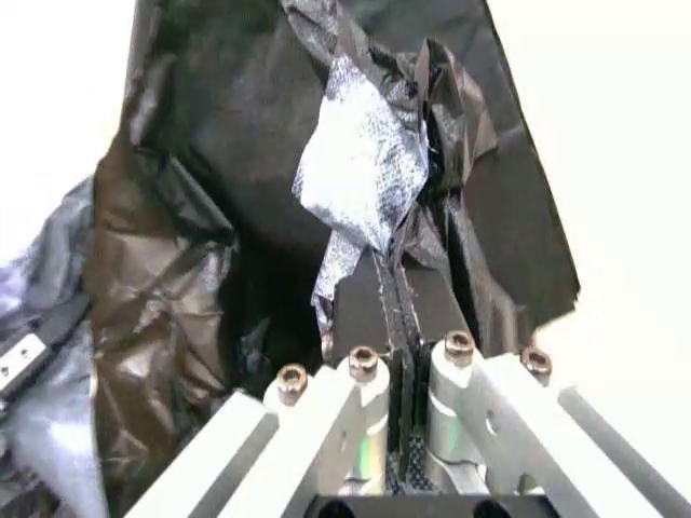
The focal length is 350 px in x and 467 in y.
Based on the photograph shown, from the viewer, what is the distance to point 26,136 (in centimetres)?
39.1

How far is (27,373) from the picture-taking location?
19.0cm

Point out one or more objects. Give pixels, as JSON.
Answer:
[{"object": "garbage bag", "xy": [367, 183]}]

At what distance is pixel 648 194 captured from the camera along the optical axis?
0.247 m

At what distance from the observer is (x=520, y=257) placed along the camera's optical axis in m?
0.265

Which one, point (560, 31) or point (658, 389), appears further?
point (658, 389)

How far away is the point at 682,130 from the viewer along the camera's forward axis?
0.748ft

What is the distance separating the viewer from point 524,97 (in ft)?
0.805

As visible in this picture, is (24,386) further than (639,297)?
No

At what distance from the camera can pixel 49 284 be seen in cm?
21.4

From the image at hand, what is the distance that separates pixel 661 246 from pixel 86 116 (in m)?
0.521

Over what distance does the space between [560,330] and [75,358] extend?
0.364 m

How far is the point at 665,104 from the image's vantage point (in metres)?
0.225

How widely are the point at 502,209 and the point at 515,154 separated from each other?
0.099ft

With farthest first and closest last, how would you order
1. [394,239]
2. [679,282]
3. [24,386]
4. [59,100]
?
[59,100] > [679,282] > [24,386] > [394,239]

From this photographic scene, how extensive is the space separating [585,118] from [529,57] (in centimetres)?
5.2

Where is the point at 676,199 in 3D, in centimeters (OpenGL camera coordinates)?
(23.5, 3.3, -24.3)

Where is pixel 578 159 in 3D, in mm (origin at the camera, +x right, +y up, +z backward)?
(172, 56, -252)
